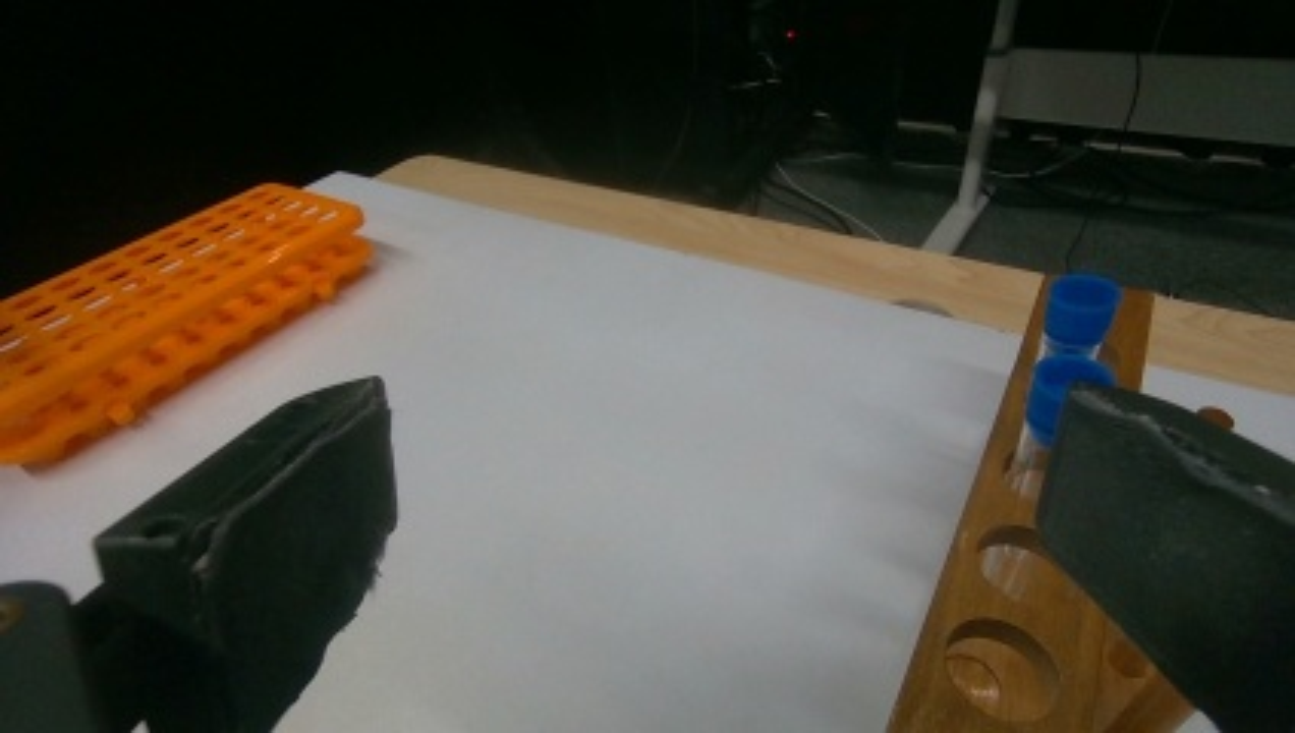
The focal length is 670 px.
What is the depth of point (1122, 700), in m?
0.19
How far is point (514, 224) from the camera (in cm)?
51.6
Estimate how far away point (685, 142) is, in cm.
159.4
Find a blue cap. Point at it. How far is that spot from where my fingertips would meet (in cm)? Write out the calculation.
Where the fingertips would meet: at (698, 404), depth ≈ 11.2 cm
Blue cap: at (1082, 294), depth ≈ 17.4 cm
Ahead = object depth - fingertip depth = 17.4 - 11.2 = 6.2 cm
Right of the fingertips ≈ 10.6 cm
Down from the fingertips ≈ -2.5 cm
Distance = sqrt(ahead^2 + right^2 + down^2) = sqrt(6.2^2 + 10.6^2 + (-2.5)^2) = 12.5 cm
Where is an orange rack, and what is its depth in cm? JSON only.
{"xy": [123, 328], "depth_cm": 37.0}
